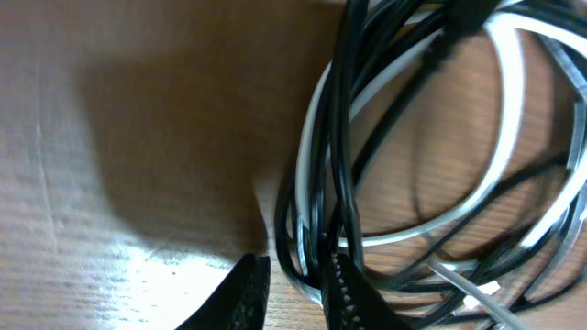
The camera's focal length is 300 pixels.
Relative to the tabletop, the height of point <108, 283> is 0 inches.
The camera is 3 inches above the tabletop.
